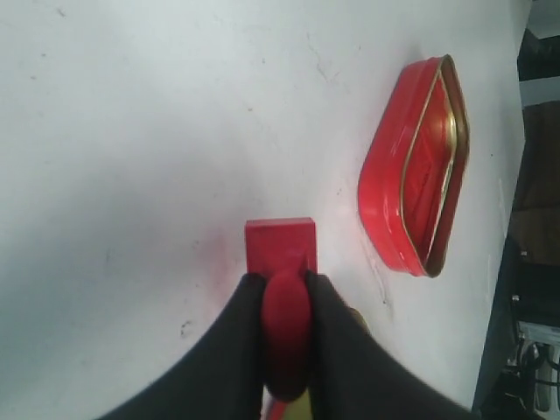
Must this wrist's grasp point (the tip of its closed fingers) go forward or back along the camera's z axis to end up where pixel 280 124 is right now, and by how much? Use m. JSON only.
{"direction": "forward", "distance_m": 0.047}

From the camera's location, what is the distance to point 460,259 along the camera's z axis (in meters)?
0.37

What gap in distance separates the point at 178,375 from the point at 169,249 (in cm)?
5.7

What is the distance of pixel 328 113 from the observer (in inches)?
7.74

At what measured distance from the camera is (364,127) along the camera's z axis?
226mm

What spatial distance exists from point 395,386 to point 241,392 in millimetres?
24

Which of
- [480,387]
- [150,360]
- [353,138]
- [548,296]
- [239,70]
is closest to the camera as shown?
[150,360]

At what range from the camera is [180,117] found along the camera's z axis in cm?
12.8

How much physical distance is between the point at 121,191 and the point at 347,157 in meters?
0.12

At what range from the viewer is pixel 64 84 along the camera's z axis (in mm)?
102

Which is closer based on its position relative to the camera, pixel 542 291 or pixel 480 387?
pixel 480 387

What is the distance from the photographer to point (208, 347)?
0.08 meters

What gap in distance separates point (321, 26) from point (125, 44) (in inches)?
4.08

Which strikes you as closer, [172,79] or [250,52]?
[172,79]

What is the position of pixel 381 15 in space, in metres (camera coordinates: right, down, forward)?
(0.059, -0.099, 0.246)

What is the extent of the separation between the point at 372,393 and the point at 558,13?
72.82 inches

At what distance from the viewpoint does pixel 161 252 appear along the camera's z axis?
122 millimetres

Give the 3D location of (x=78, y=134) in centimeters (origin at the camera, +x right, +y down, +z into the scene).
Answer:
(-4.8, -1.3, 10.4)

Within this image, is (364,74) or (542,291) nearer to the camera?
(364,74)

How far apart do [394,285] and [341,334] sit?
18.1 cm

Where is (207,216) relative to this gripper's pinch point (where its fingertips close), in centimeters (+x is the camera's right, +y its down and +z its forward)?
(-2.4, -2.4, 1.7)

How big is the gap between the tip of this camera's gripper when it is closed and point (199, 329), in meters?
0.03

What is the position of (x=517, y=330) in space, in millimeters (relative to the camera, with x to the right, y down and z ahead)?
(283, 166, 516)

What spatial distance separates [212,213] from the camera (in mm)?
138

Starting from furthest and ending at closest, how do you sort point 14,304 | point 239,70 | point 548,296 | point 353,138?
point 548,296 > point 353,138 > point 239,70 > point 14,304

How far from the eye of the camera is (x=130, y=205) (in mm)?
115

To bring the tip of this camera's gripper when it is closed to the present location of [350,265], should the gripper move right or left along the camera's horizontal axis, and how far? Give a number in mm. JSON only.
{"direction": "right", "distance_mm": 34}
